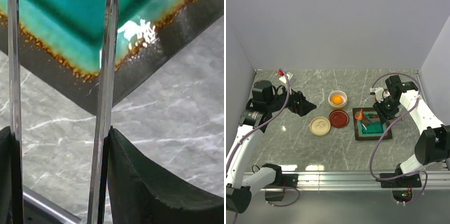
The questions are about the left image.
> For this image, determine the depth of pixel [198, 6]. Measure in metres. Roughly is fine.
It's roughly 0.22 metres from the lens.
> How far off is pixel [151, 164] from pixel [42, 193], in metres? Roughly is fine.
It comes to 0.32 metres.
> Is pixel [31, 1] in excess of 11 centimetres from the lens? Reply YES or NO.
YES
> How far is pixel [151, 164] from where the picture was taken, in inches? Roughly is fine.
Close to 4 inches.
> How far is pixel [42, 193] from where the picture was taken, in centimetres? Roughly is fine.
Depth: 39 centimetres.
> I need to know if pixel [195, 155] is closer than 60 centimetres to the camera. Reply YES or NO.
YES
